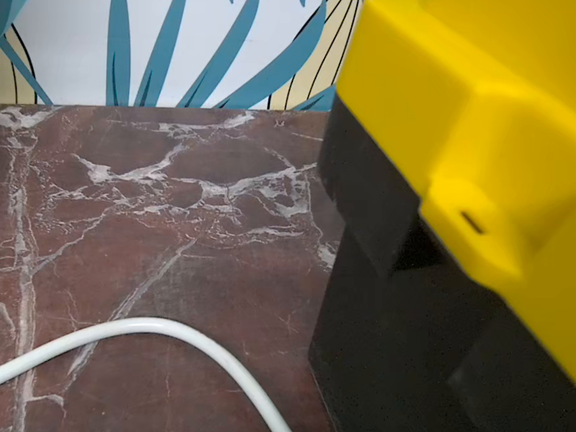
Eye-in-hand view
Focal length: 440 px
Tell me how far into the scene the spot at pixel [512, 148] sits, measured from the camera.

9.7 cm

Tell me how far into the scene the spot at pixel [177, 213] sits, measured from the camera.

29.8 cm

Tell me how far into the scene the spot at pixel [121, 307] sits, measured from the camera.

23.1 cm

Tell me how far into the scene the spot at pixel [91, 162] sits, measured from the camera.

32.3 cm

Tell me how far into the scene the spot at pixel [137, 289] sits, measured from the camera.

24.3 cm

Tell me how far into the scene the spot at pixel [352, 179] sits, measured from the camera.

14.2 cm

